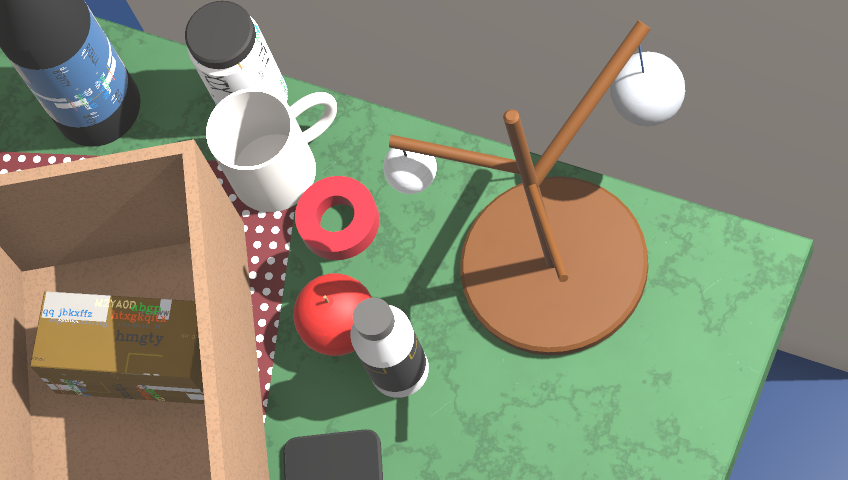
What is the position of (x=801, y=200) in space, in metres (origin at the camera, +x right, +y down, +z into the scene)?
(0.357, -0.037, 2.232)

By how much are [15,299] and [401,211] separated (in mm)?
324

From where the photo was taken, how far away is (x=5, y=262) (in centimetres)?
192.1

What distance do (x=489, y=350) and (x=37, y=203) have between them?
0.374 m

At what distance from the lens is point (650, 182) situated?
2.342 m

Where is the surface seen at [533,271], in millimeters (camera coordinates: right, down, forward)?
(87, 25, 1884)

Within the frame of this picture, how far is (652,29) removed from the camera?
2011mm

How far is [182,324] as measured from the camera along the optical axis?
1849 mm

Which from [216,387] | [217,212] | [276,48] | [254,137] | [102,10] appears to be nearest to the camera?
[216,387]

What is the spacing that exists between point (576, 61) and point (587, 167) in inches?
9.93

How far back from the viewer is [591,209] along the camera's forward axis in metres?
1.896

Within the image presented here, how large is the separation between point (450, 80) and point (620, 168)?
0.193 m

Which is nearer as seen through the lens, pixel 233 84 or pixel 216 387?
pixel 216 387

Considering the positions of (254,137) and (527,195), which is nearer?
(527,195)

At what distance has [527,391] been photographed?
6.110 ft

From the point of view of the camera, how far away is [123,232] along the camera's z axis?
75.49 inches

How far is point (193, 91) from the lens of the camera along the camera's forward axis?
79.04 inches
